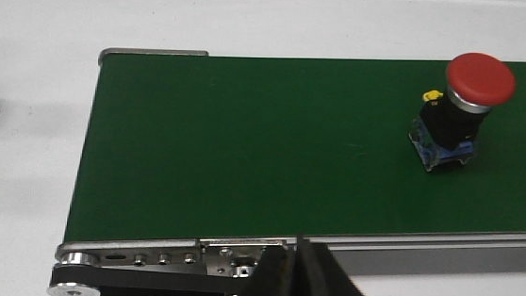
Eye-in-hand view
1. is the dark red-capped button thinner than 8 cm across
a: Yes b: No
a: Yes
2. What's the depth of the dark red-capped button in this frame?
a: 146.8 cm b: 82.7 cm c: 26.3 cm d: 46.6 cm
c: 26.3 cm
